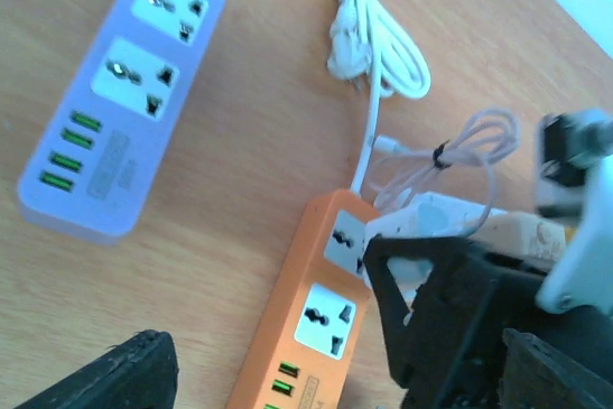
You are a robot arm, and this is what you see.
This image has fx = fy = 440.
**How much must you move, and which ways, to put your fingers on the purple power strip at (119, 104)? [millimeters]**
106mm to the left, then 23mm up, then 136mm forward.

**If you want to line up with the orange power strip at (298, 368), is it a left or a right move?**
Left.

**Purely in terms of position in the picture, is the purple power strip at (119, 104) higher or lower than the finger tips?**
Higher.

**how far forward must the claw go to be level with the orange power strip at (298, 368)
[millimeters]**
Approx. 99mm.

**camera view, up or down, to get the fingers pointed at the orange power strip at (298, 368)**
Down.

